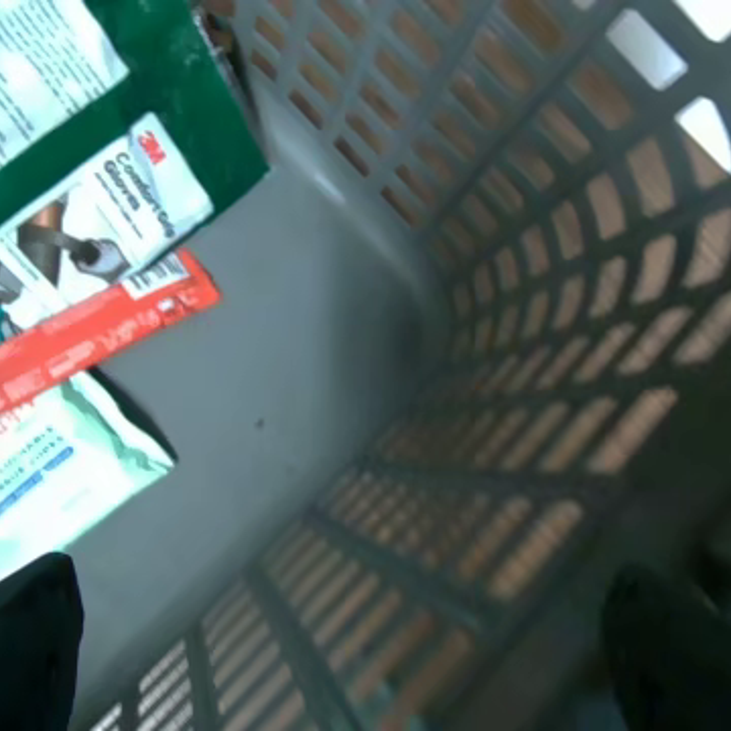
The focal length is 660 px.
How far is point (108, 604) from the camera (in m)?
0.306
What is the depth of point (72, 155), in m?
0.284
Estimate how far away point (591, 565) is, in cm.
12.2
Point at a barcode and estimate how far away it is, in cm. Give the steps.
Position in the image: (167, 273)
Opposite edges: (128, 292), (184, 264)
Apparent size = √((184 − 128)² + (292 − 264)²) = 63 px
Real size ≈ 3.2 cm
Depth = focal length × real size ÷ apparent size = 660 × 3.2 ÷ 63 = 33.5 cm
